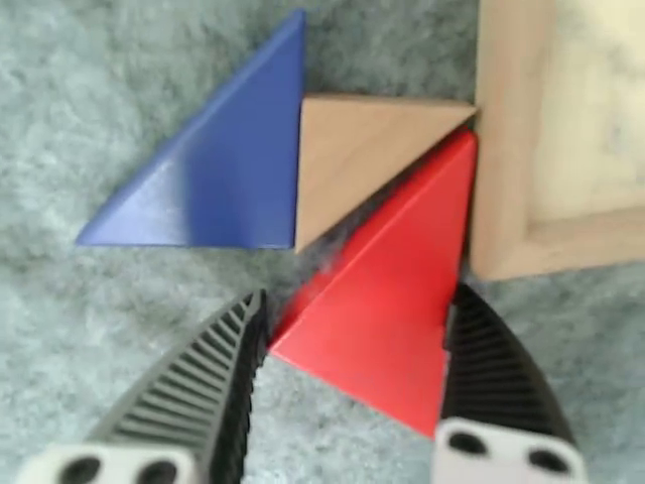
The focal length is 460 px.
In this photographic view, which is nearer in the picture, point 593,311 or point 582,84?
point 582,84

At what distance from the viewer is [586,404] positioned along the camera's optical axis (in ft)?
0.44

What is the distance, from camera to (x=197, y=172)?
0.08m

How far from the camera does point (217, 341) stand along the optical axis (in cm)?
9.5

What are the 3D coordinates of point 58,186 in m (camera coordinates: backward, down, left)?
(-0.091, -0.010, 0.050)

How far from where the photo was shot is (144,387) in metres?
0.09

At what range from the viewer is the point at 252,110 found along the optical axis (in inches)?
3.03

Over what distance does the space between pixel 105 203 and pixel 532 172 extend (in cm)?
8.2

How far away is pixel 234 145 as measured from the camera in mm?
80

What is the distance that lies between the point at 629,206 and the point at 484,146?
37mm

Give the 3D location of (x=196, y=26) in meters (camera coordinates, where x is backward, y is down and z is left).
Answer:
(-0.076, -0.035, 0.019)

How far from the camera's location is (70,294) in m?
0.10

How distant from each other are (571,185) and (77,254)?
0.340 feet

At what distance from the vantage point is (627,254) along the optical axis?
0.308ft

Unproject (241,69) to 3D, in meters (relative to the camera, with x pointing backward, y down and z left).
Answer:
(-0.075, -0.028, 0.012)

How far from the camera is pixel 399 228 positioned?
9.0 cm

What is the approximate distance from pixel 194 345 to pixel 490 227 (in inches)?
2.54

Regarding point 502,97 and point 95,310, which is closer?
point 502,97

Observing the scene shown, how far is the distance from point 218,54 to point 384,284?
0.06 m

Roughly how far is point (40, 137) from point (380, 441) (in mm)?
121

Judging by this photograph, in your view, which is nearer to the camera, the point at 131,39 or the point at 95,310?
the point at 131,39
